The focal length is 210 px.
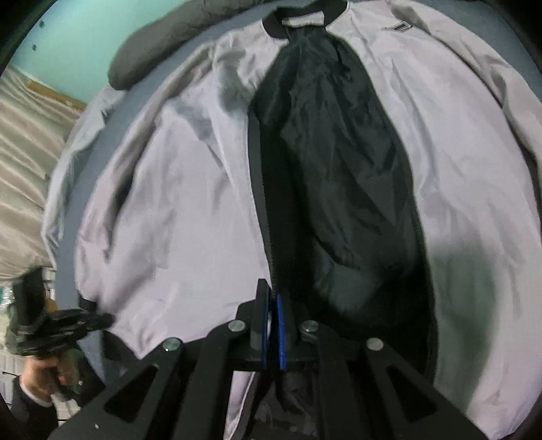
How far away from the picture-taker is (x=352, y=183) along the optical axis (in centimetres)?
13.6

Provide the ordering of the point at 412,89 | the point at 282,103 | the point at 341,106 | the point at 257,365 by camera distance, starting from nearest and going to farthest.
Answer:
the point at 257,365, the point at 412,89, the point at 341,106, the point at 282,103

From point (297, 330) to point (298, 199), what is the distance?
0.096 metres

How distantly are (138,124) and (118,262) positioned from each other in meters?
0.208

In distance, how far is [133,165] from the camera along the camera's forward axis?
0.253 meters

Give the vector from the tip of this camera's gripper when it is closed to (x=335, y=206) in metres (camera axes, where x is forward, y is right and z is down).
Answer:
(0.009, 0.045, -0.053)

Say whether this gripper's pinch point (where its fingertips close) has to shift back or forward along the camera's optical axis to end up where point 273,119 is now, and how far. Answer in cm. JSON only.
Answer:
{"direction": "forward", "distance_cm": 4.3}

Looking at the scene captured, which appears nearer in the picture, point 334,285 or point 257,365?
point 257,365

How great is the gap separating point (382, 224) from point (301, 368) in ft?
0.331

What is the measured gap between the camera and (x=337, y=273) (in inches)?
5.06

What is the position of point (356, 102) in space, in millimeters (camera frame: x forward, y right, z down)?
(144, 77, -113)

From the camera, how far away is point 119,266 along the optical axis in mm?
211

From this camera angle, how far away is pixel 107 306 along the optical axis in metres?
0.213

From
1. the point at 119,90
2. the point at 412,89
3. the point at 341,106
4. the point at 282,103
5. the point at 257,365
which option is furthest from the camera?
the point at 119,90

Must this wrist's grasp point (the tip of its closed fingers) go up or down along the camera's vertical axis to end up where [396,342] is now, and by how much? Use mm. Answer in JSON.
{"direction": "down", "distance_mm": 34}

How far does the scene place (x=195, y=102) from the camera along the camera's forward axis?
0.737ft

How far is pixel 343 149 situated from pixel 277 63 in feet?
0.530

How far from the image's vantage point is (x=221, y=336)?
0.222 feet

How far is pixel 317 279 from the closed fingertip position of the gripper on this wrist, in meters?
0.032

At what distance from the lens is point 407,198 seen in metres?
0.110

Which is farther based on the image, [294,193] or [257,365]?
[294,193]

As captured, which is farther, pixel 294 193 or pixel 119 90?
pixel 119 90

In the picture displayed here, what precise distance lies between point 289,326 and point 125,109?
3.196 ft

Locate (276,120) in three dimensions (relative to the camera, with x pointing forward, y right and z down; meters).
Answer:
(0.173, 0.007, -0.102)

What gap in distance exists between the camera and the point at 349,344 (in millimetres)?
66

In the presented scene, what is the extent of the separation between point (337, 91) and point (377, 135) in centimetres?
6.5

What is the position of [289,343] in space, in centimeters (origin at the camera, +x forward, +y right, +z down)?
(6.9, 0.8, 4.1)
